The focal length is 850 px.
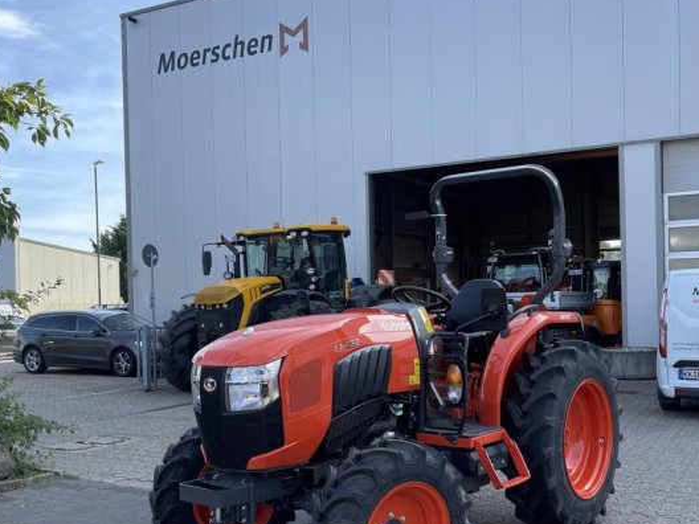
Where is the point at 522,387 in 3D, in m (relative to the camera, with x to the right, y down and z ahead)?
(1.07, 0.78, 5.23)

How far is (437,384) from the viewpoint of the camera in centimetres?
502

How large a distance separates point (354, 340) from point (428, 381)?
0.65 metres

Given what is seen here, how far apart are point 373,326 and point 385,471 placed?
35.4 inches

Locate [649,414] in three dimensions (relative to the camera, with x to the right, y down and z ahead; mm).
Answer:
(3825, 1952, 10763)

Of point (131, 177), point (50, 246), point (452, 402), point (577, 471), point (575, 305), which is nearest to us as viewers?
point (452, 402)

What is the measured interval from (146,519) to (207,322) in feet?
22.4

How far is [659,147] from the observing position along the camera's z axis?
1474 cm

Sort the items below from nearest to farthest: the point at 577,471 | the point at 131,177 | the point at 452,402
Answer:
the point at 452,402 → the point at 577,471 → the point at 131,177

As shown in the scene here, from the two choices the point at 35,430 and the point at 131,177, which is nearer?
the point at 35,430

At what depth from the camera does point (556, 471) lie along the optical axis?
16.4ft

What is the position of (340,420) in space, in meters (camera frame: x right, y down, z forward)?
(-0.04, 0.81, 4.30)

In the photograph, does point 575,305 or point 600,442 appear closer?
point 600,442

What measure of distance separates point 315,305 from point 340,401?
26.0 feet

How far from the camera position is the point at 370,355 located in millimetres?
4411

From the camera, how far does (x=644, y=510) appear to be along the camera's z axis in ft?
19.8

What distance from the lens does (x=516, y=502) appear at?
16.9 ft

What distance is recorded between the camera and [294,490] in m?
4.28

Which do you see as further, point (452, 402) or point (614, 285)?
point (614, 285)

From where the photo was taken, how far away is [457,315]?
5.23 metres

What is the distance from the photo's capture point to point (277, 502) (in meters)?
4.40

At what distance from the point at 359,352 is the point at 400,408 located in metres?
0.57

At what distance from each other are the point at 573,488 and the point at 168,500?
8.58 feet
